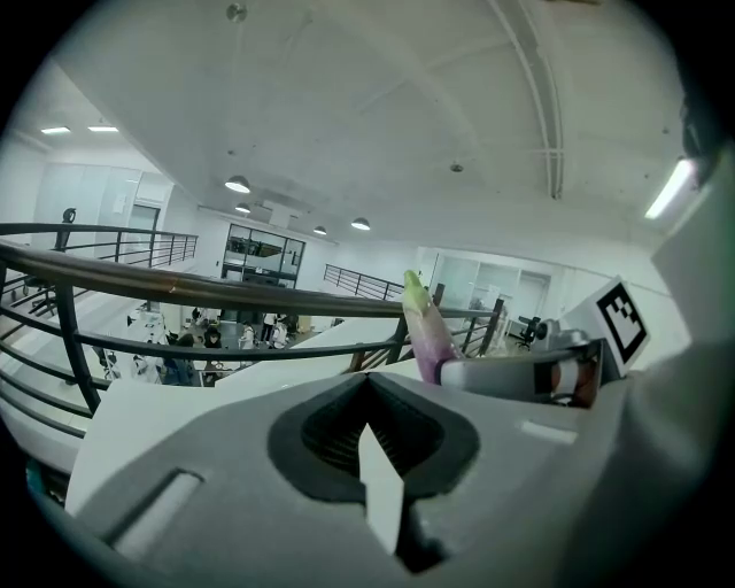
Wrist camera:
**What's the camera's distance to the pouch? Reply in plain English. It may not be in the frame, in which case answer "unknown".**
unknown

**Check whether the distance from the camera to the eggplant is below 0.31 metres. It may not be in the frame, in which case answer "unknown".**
yes

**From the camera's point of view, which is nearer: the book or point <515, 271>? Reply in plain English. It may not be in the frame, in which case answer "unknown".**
unknown

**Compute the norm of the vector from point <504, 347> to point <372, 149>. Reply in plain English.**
The real-world distance between point <504, 347> and point <372, 149> is approximately 6.50 metres.

